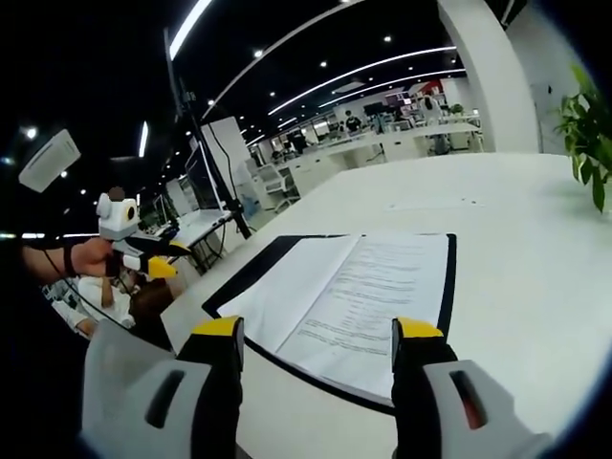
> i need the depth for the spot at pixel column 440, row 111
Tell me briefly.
I'd say 9.7 ft.
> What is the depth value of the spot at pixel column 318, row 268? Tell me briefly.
It's 1.3 ft away.
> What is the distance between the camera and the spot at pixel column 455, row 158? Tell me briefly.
Around 2.3 ft.
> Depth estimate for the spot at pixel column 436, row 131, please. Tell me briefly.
It's 6.0 ft away.
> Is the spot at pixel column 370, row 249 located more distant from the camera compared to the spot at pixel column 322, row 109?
No.
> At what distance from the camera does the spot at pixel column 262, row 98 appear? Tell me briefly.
13.6 ft or so.
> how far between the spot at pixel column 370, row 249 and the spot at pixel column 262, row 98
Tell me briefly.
Looks like 17.4 ft.
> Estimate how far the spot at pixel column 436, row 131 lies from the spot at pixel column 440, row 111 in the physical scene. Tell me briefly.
6.9 ft
